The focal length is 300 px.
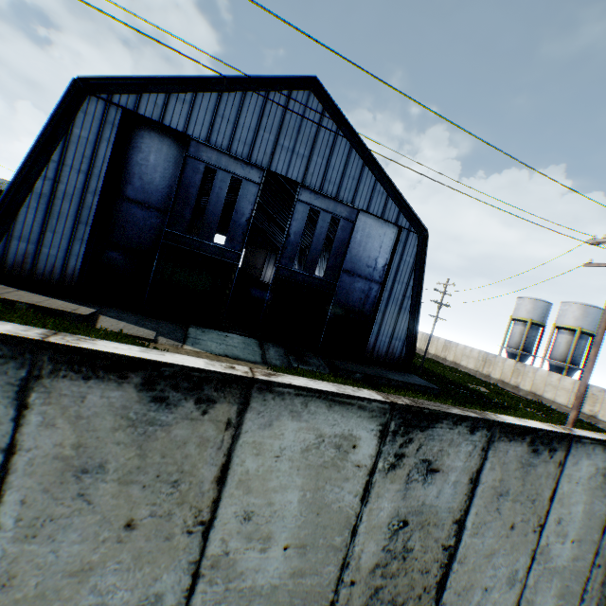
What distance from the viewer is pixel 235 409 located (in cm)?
209

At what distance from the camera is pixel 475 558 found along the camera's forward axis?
310 cm

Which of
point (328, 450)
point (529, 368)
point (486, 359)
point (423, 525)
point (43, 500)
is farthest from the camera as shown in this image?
point (486, 359)

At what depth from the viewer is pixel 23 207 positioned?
15.5 meters

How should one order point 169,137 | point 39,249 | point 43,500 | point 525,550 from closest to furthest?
1. point 43,500
2. point 525,550
3. point 39,249
4. point 169,137

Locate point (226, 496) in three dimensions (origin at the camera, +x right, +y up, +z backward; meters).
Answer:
(-0.54, -1.37, -2.15)

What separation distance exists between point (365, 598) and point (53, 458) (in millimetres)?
2805

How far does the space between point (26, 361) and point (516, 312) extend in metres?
52.6

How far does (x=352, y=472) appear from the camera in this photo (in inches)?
97.3

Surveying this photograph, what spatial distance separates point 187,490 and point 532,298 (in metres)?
51.6

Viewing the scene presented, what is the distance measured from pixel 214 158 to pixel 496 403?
27703 mm

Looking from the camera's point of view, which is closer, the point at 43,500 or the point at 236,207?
the point at 43,500

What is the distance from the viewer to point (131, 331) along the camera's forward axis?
1491 cm

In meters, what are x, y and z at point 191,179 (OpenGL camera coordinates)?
(-6.47, 7.19, -17.62)

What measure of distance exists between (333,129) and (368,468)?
2185 cm

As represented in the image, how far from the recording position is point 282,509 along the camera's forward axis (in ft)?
7.57

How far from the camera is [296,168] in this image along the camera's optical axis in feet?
64.4

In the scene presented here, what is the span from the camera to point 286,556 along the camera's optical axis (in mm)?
2371

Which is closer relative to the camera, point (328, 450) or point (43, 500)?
point (43, 500)

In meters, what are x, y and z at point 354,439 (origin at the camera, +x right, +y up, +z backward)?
(0.42, -1.10, -2.44)

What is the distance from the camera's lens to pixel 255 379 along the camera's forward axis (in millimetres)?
2109

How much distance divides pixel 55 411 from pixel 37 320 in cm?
1382
